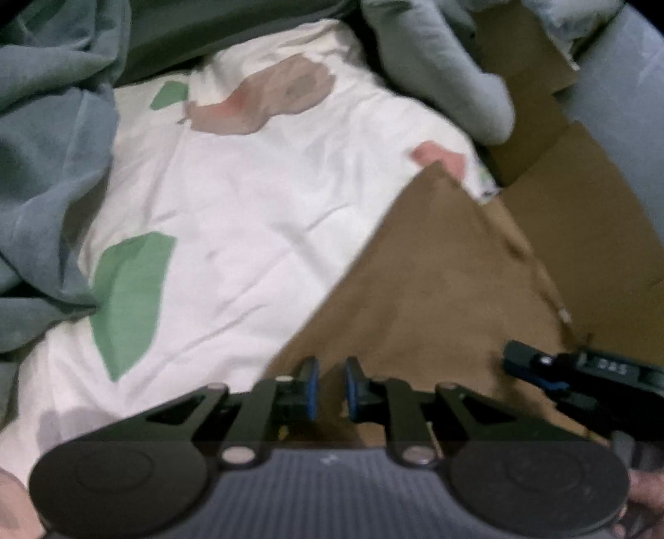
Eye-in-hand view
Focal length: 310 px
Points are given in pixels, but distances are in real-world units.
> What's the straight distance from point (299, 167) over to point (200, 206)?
The actual distance between point (299, 167) and point (200, 206) is close to 89 millimeters.
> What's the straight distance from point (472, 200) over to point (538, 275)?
The actual distance between point (472, 200) and point (538, 275) is close to 152 millimeters.
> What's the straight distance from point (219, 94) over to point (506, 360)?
The actual distance between point (219, 94) and point (506, 360) is close to 347 millimeters.
